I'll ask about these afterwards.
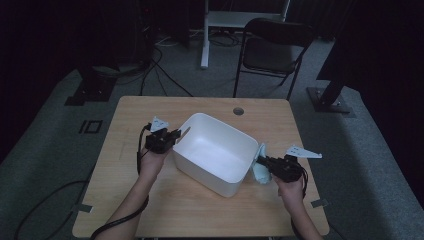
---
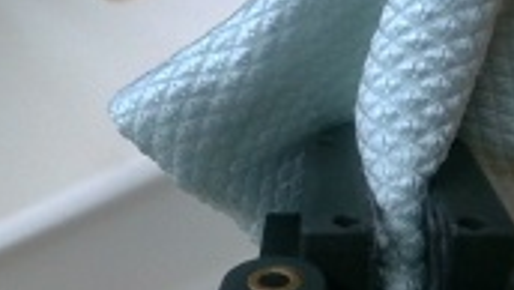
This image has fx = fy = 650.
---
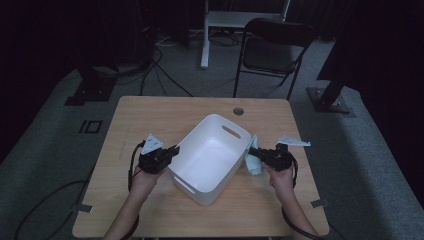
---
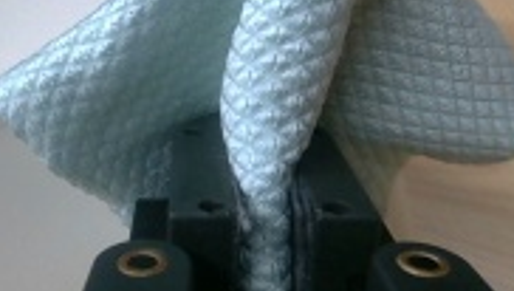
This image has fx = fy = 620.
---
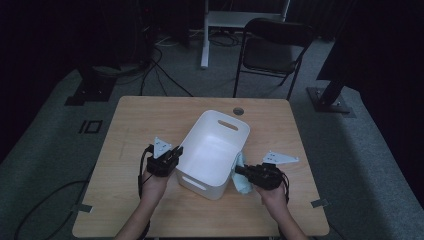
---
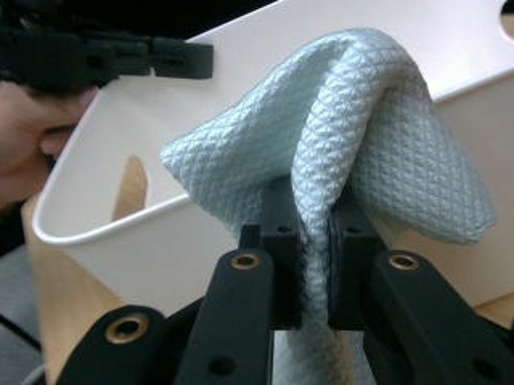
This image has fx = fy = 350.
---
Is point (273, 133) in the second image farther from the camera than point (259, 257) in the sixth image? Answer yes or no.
Yes
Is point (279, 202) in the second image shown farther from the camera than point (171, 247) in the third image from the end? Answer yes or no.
Yes
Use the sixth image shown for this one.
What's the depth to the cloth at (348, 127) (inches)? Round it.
Around 3 inches
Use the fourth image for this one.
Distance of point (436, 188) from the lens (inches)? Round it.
Around 10 inches
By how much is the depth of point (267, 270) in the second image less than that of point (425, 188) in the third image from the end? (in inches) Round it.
7 inches
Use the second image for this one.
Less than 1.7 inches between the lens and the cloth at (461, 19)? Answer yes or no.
No
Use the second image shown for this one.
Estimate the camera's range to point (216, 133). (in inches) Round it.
Around 4 inches
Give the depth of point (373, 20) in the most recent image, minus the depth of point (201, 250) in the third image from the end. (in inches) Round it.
7 inches
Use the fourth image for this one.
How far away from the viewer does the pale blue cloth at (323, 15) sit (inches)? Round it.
Around 3 inches
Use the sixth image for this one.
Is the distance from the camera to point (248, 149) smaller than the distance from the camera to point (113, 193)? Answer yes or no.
Yes
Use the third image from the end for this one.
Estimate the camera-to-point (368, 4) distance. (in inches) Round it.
Around 4 inches
